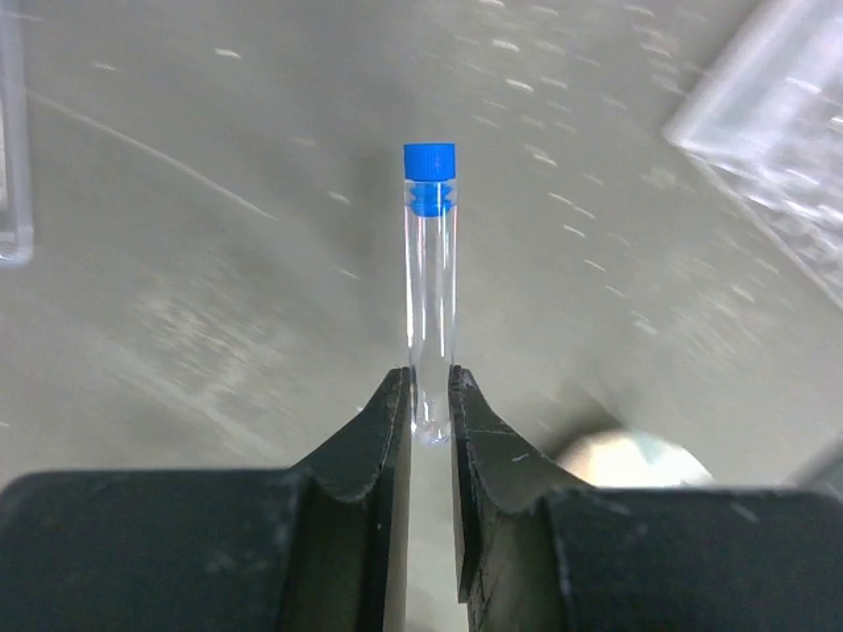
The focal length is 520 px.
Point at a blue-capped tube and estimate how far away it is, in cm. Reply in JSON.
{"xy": [428, 161], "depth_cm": 12.0}
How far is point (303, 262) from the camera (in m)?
0.161
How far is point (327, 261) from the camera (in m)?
0.163
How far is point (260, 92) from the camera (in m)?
0.140
